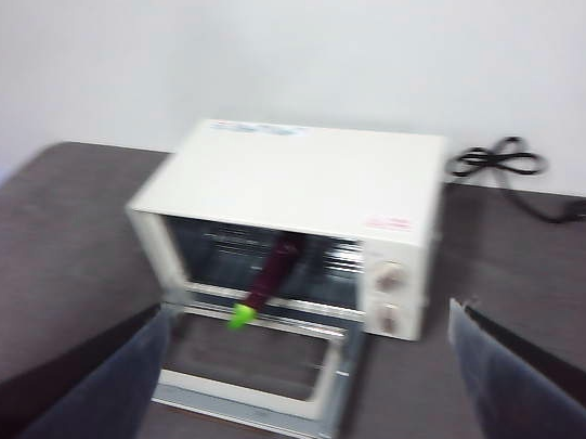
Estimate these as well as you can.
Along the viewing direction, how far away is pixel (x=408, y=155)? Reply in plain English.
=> It's roughly 60.7 cm from the lens.
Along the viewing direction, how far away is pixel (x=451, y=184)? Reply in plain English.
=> It's roughly 83.7 cm from the lens.
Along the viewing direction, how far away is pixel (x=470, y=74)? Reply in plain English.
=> It's roughly 73.0 cm from the lens.
